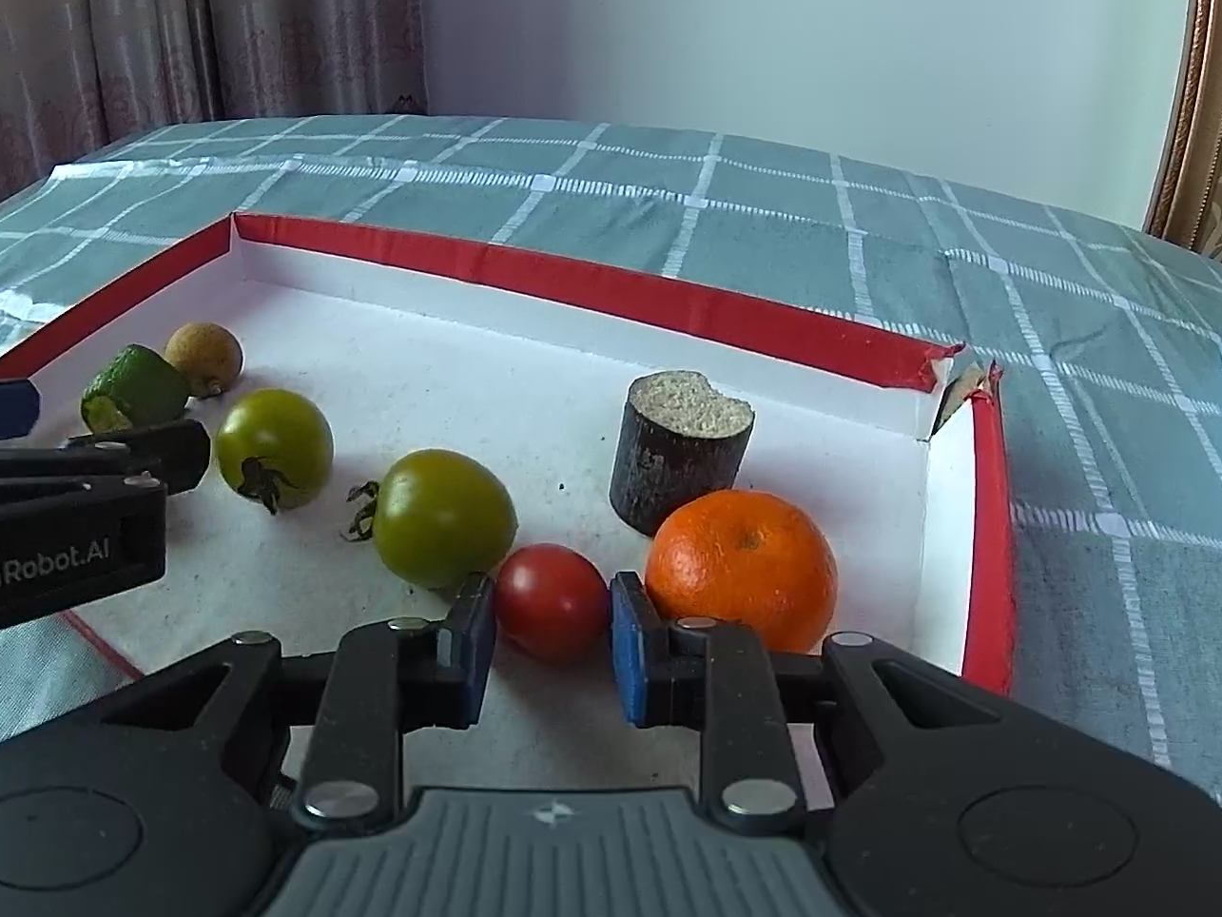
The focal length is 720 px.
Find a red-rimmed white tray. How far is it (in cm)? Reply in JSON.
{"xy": [503, 355], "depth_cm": 26.3}
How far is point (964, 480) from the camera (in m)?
0.18
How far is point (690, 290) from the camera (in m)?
0.24
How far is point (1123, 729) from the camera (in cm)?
12.9
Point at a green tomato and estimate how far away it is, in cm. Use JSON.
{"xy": [276, 436], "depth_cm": 18.8}
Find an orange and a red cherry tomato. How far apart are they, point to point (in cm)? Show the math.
Orange: pixel (741, 556), depth ~ 14.7 cm
Red cherry tomato: pixel (551, 595), depth ~ 15.0 cm
Offset in the image plane ~ 4.1 cm
Depth offset = 15.0 - 14.7 = 0.3 cm
Distance = sqrt(offset in the image plane**2 + depth offset**2) = sqrt(4.1**2 + 0.3**2) = 4.1 cm
